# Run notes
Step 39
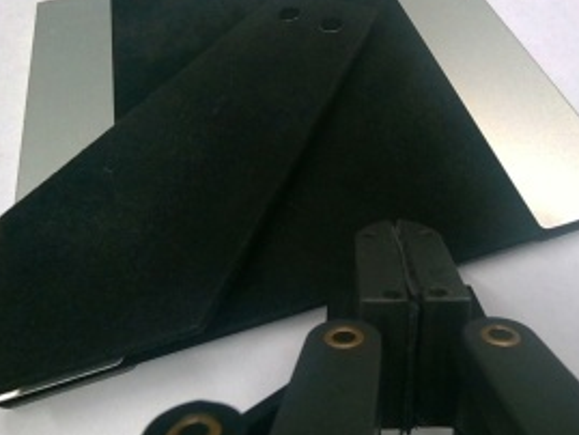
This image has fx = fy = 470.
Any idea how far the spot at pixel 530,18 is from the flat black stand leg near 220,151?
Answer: approx. 121 millimetres
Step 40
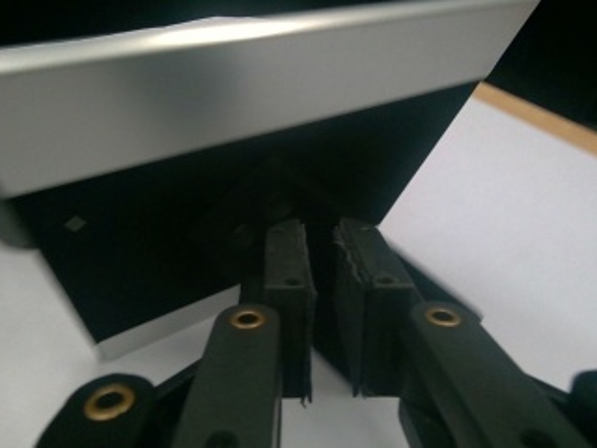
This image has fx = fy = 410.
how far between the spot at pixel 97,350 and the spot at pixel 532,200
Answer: approx. 305 millimetres
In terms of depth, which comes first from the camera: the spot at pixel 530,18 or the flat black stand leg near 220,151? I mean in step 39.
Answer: the flat black stand leg near 220,151
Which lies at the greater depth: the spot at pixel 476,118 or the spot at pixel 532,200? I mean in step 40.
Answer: the spot at pixel 476,118
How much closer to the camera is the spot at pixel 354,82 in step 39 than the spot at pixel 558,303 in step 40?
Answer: 96 millimetres
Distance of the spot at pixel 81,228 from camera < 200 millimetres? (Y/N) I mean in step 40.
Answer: Y
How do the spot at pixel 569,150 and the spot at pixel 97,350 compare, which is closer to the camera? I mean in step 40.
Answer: the spot at pixel 97,350
